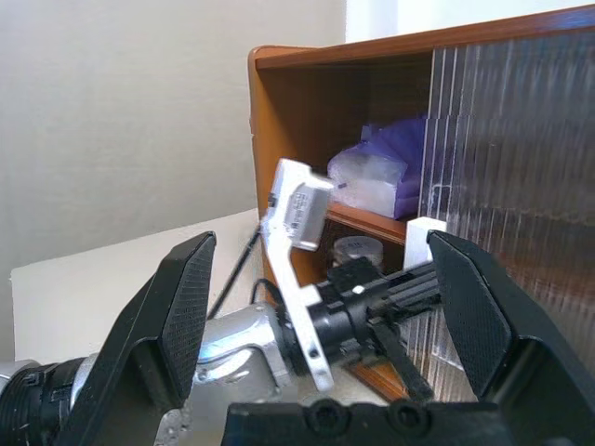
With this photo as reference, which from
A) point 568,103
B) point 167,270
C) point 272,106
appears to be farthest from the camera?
point 272,106

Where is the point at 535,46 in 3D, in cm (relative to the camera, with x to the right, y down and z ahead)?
(11.5, -8.3, 17.2)

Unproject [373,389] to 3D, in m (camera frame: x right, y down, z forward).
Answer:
(0.076, 0.157, 0.340)

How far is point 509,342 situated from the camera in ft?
0.226

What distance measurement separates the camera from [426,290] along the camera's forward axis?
203 millimetres

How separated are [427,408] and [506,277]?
0.120ft

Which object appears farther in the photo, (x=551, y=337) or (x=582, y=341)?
(x=582, y=341)

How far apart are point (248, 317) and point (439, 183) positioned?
140mm

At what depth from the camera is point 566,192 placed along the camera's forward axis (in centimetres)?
17.9

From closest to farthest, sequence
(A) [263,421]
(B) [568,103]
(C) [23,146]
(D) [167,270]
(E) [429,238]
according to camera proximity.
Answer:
(A) [263,421] → (D) [167,270] → (E) [429,238] → (B) [568,103] → (C) [23,146]

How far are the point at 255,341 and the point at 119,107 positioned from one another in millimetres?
808

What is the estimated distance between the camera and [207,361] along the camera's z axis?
0.188m

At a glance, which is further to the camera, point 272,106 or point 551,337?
point 272,106

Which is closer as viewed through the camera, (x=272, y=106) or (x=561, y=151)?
(x=561, y=151)

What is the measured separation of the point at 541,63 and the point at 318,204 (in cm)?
12.5

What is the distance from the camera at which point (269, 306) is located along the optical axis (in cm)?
20.3

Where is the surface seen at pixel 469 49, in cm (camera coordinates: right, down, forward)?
(9.5, -9.2, 19.4)

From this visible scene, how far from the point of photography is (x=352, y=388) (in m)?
0.346

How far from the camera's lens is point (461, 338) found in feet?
0.287

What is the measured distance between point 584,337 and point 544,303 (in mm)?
24

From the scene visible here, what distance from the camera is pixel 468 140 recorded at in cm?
20.8

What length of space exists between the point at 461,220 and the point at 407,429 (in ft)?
0.602

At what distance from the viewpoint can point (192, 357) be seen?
0.283 ft
